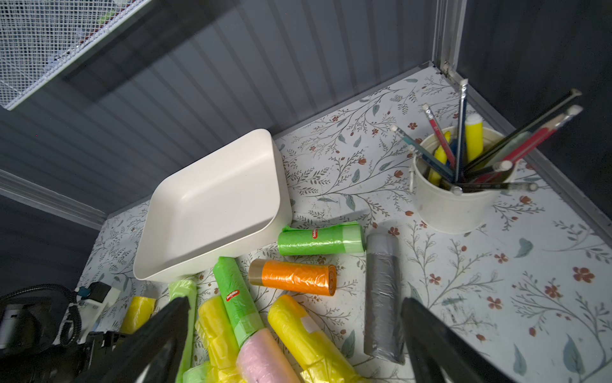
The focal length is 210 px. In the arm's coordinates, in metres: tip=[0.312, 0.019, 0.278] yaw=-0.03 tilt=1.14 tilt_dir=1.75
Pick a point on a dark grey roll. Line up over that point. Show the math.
Dark grey roll: at (383, 337)
Going straight down, the gripper lands at: (373, 341)
Gap right in the image ≈ 0.013 m
Gap up in the image ≈ 0.004 m
Image right, in the arm's axes = (cos(yaw), sin(yaw)) = (cos(-0.03), sin(-0.03)) = (1.000, -0.030)
Image up, in the arm's axes = (-sin(yaw), cos(yaw)) = (0.030, 1.000)
Move = gap right × image right + gap up × image up = 0.013 × (1.000, -0.030) + 0.004 × (0.030, 1.000) = (0.013, 0.004) m
New position = tip + move = (0.312, 0.019) + (0.013, 0.004) = (0.325, 0.023) m
Distance to move = √(0.013² + 0.004²) = 0.014 m
Lined up already (within 0.02 m)? 0.014 < 0.02, so yes
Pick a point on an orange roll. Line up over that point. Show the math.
Orange roll: at (285, 275)
Going straight down, the gripper lands at: (373, 341)
Gap right in the image ≈ -0.121 m
Gap up in the image ≈ 0.082 m
Image right, in the arm's axes = (cos(yaw), sin(yaw)) = (cos(-0.03), sin(-0.03)) = (1.000, -0.030)
Image up, in the arm's axes = (-sin(yaw), cos(yaw)) = (0.030, 1.000)
Move = gap right × image right + gap up × image up = -0.121 × (1.000, -0.030) + 0.082 × (0.030, 1.000) = (-0.119, 0.086) m
New position = tip + move = (0.312, 0.019) + (-0.119, 0.086) = (0.193, 0.105) m
Distance to move = √((-0.119)² + 0.086²) = 0.147 m
Lined up already (within 0.02 m)? 0.147 ≥ 0.02, so no
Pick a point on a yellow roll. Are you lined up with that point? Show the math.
Yellow roll: at (326, 366)
Going straight down, the gripper lands at: (373, 341)
Gap right in the image ≈ -0.059 m
Gap up in the image ≈ -0.024 m
Image right, in the arm's axes = (cos(yaw), sin(yaw)) = (cos(-0.03), sin(-0.03)) = (1.000, -0.030)
Image up, in the arm's axes = (-sin(yaw), cos(yaw)) = (0.030, 1.000)
Move = gap right × image right + gap up × image up = -0.059 × (1.000, -0.030) + (-0.024) × (0.030, 1.000) = (-0.060, -0.022) m
New position = tip + move = (0.312, 0.019) + (-0.060, -0.022) = (0.252, -0.003) m
Distance to move = √((-0.060)² + (-0.022)²) = 0.064 m
Lined up (within 0.02 m)? 0.064 ≥ 0.02, so no
